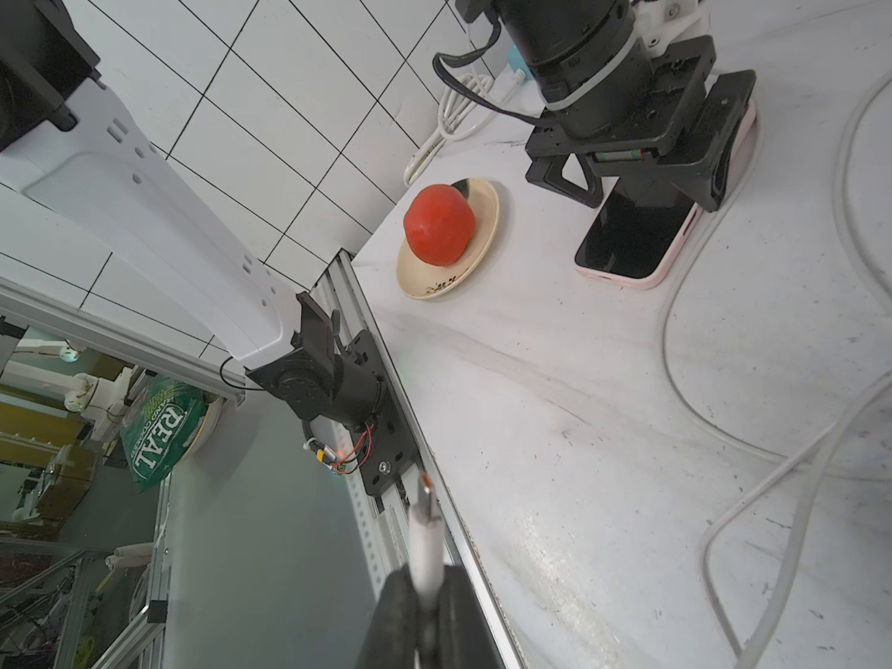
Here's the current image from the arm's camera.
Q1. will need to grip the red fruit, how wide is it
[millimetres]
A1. 73

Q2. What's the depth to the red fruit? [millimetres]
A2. 430

